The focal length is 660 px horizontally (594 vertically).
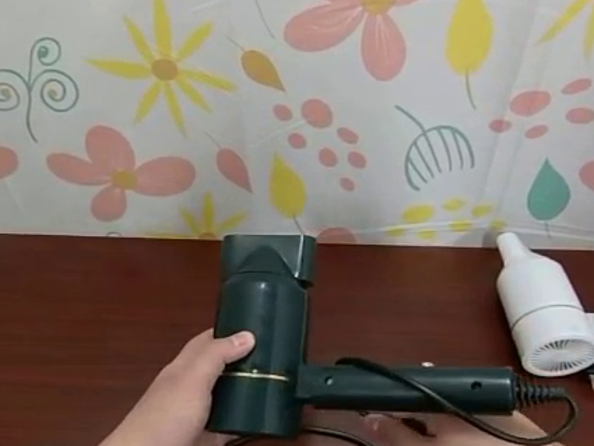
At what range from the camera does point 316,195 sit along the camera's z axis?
0.720 metres

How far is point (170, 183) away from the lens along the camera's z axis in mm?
715

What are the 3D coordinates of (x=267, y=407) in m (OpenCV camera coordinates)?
(-0.019, 0.133, 0.417)

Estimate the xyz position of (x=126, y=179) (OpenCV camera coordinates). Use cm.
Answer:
(-18.2, -5.0, 71.5)

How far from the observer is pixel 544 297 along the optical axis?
622 mm

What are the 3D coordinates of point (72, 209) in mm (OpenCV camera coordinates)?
(-254, -15, 751)

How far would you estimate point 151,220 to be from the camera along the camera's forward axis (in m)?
0.761

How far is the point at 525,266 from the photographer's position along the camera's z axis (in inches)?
25.80

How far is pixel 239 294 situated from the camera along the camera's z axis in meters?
0.453

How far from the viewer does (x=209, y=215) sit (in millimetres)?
749

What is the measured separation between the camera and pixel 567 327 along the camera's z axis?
1.881ft

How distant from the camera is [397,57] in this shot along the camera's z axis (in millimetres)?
599

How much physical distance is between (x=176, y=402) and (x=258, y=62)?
0.348m

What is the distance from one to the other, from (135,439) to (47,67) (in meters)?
0.405
